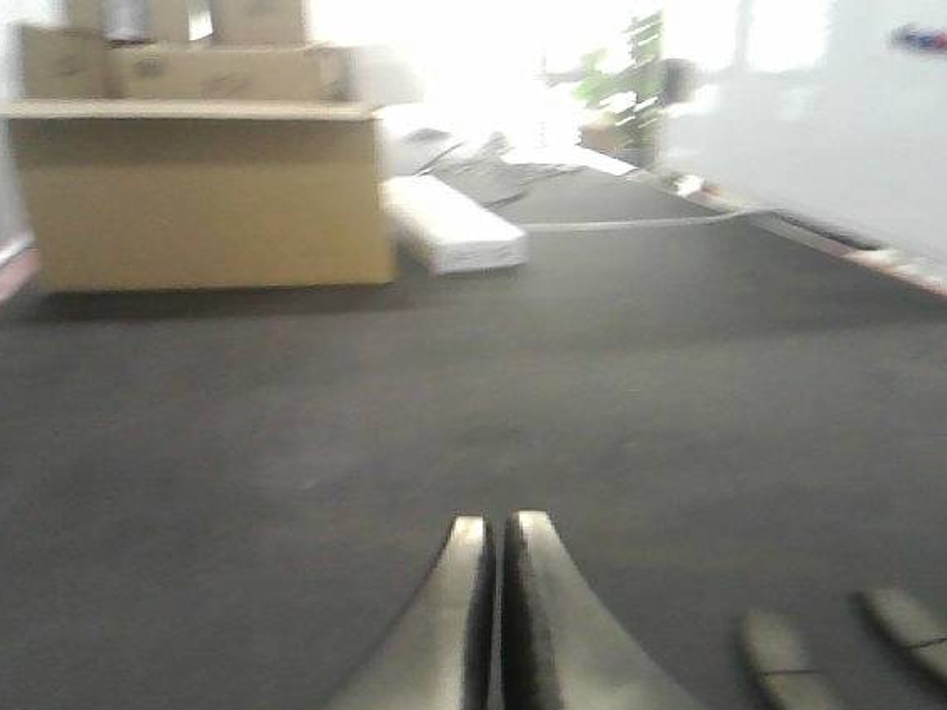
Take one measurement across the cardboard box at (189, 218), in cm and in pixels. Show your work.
True size ≈ 24.4 cm
Edge pixels: (189, 102), (189, 286)
Size in the image = 286 − 102 = 184 px
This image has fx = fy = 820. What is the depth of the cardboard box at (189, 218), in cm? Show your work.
Depth = focal length × true size / size in the image = 820 × 24.4 / 184 = 108.7 cm
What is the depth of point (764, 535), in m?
0.601
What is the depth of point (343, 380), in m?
0.856
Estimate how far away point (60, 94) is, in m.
1.139
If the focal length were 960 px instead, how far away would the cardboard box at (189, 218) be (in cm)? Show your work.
Depth = focal length × true size / size in the image = 960 × 24.4 / 184 = 127.3 cm
